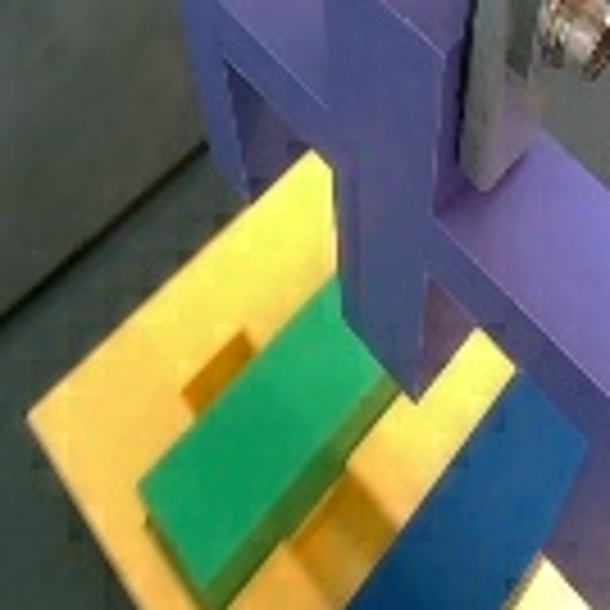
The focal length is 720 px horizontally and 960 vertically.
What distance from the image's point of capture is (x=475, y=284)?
146 millimetres

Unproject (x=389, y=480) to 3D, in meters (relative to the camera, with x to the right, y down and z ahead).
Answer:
(0.033, 0.050, 0.275)

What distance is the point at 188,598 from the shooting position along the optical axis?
10.36 inches

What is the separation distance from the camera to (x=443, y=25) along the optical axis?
121mm

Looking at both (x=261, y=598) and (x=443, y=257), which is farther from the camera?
(x=261, y=598)

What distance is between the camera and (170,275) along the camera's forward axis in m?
0.386

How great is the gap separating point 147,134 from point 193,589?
208 mm

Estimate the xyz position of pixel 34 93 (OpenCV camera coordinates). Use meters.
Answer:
(-0.135, -0.080, 0.367)

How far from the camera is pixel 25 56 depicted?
36.3 cm

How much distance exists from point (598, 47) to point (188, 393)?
0.222 m

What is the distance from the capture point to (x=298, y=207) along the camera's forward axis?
332 mm

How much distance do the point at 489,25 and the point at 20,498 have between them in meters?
0.293

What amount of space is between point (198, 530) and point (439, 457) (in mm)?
93

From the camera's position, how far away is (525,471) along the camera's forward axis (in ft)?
0.810

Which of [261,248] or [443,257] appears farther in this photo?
[261,248]

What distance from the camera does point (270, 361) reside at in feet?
0.887

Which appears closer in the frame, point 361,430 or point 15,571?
point 361,430

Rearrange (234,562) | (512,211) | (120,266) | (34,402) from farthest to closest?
(120,266) > (34,402) > (234,562) > (512,211)

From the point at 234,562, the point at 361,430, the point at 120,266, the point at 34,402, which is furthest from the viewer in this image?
the point at 120,266

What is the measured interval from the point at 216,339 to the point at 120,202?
4.67 inches

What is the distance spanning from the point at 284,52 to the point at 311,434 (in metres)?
0.118

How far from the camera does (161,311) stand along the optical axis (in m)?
0.312

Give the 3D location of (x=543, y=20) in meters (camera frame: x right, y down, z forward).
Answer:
(0.037, -0.033, 0.106)
